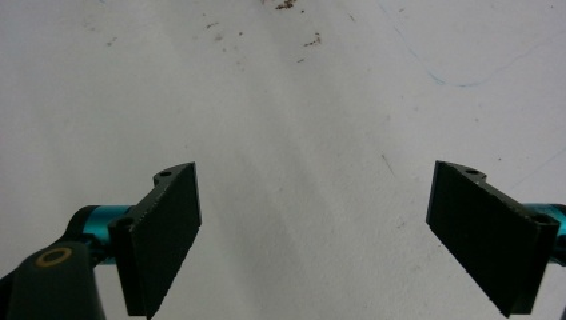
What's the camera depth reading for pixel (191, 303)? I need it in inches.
6.4
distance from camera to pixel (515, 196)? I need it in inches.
7.7
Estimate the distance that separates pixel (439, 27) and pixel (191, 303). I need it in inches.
9.9
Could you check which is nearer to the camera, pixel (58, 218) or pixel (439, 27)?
pixel (58, 218)
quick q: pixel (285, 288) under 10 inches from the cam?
Yes.
